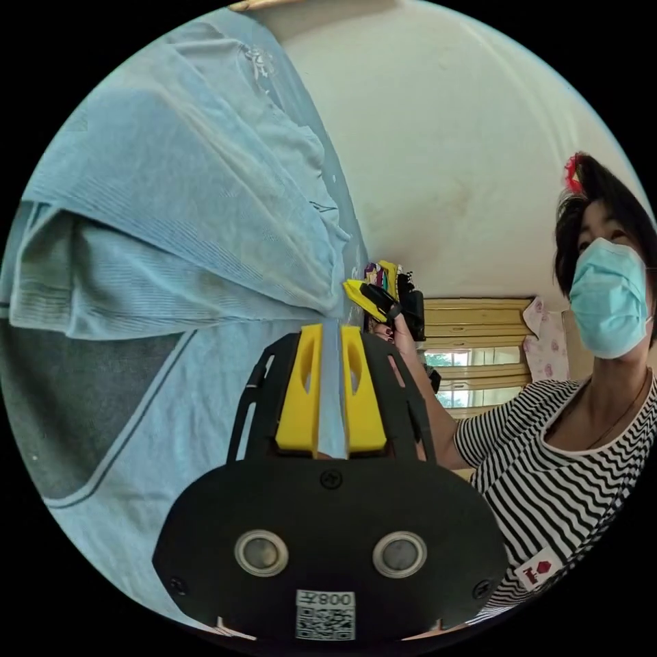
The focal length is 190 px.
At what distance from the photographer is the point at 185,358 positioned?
107mm

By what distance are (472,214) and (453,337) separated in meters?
1.246

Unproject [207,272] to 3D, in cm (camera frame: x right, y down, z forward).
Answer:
(-8.7, -4.4, 11.5)

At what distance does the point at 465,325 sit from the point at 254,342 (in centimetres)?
206.9

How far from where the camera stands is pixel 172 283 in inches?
3.64

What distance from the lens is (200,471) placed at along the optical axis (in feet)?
0.323

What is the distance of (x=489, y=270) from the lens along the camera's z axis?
123.7 cm

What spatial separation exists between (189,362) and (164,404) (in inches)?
1.33

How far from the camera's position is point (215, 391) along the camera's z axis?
128 millimetres

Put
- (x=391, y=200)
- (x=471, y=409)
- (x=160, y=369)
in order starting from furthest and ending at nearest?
(x=471, y=409)
(x=391, y=200)
(x=160, y=369)

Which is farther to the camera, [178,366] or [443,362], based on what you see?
[443,362]

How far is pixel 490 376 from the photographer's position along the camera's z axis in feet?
5.000

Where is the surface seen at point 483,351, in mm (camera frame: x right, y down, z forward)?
(1578, 182, 1598)

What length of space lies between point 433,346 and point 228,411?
76.73 inches

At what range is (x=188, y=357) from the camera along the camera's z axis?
0.109 metres

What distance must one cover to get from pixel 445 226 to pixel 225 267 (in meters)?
1.199

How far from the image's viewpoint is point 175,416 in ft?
0.303

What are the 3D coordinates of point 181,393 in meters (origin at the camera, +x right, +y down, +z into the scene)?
(-0.098, 0.039, 0.100)

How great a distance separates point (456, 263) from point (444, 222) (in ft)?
1.713

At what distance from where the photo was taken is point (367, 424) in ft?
0.222

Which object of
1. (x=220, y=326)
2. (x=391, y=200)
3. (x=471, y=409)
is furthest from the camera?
(x=471, y=409)

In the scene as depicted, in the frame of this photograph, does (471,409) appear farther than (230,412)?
Yes

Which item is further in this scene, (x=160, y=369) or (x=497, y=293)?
(x=497, y=293)
